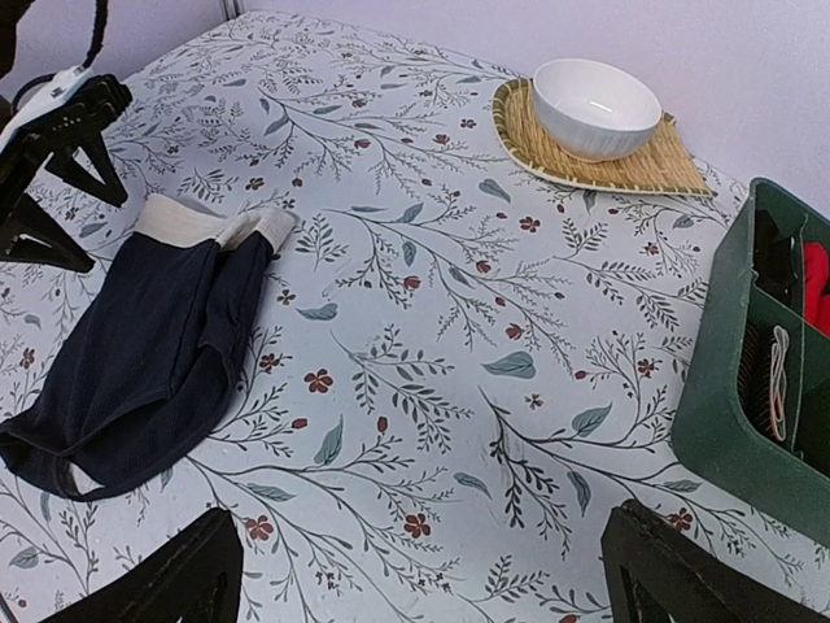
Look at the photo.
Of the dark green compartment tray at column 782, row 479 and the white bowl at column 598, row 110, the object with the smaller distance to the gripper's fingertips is the dark green compartment tray.
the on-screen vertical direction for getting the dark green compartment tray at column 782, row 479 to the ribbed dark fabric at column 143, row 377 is up
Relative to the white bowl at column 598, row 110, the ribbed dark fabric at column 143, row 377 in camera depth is closer.
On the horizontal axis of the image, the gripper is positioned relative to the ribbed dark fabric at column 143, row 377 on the right.
